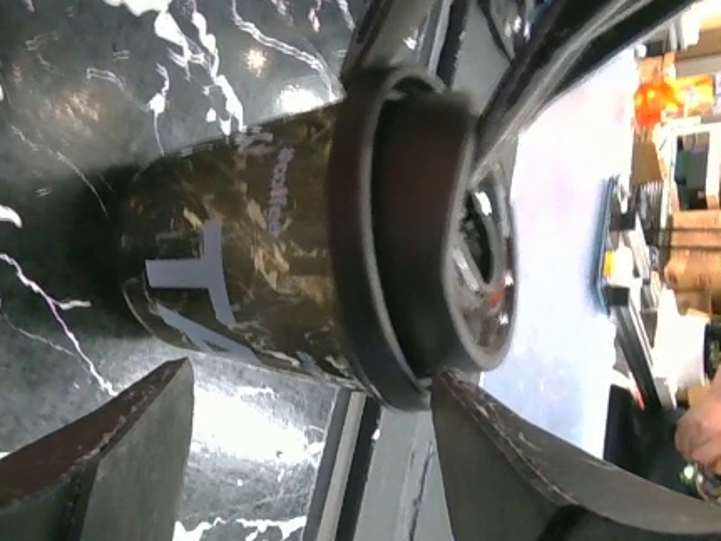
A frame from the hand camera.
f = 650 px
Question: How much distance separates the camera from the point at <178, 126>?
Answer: The depth is 22.7 cm.

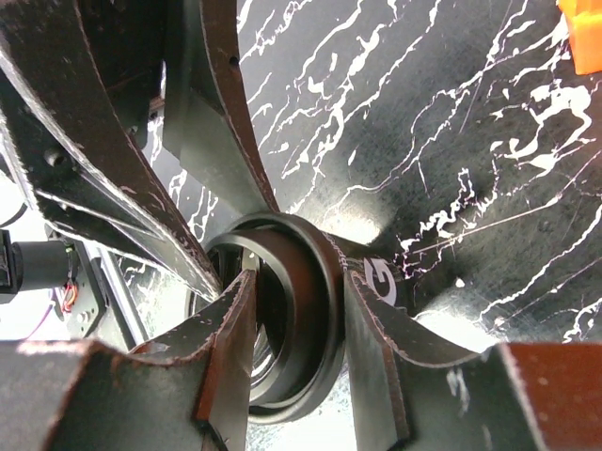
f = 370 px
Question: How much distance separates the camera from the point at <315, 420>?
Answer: The depth is 25.9 cm.

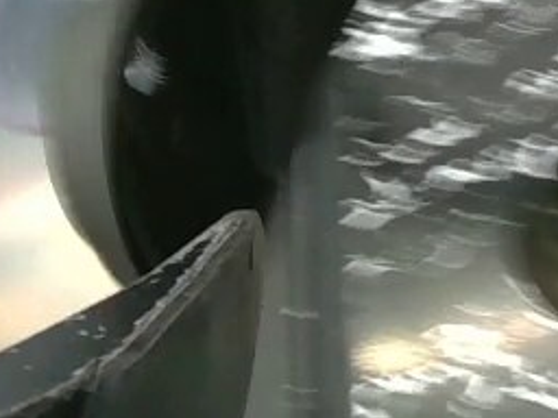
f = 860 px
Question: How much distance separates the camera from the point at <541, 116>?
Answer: The depth is 52.8 cm.

